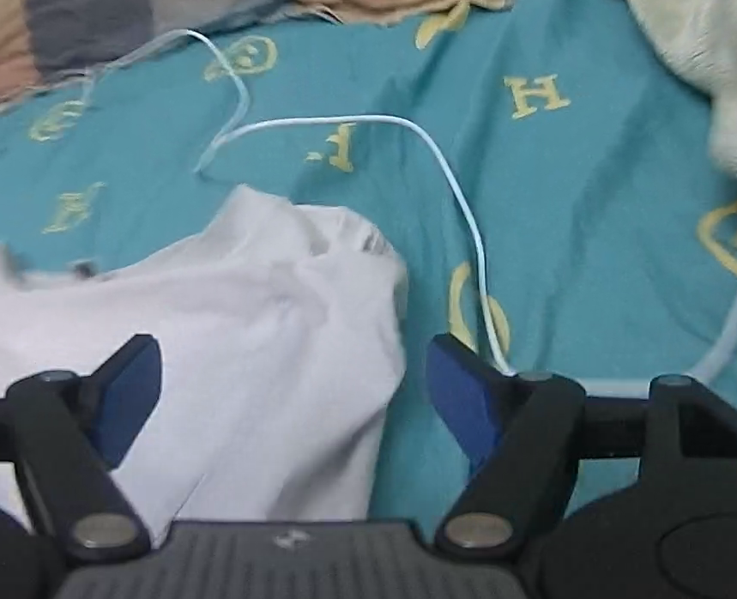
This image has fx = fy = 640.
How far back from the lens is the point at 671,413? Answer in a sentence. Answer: Seen from the camera, the point at 671,413 lies at a depth of 0.084 metres.
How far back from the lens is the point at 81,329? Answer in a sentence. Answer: Seen from the camera, the point at 81,329 lies at a depth of 0.305 metres.
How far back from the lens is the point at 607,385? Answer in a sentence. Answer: Seen from the camera, the point at 607,385 lies at a depth of 0.258 metres.
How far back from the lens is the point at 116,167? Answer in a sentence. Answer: Seen from the camera, the point at 116,167 lies at a depth of 0.459 metres.
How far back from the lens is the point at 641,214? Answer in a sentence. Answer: Seen from the camera, the point at 641,214 lies at a depth of 0.317 metres.
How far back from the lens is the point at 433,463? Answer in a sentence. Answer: Seen from the camera, the point at 433,463 lies at a depth of 0.253 metres.
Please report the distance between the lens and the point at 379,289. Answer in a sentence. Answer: The z-distance from the camera to the point at 379,289 is 0.294 metres.
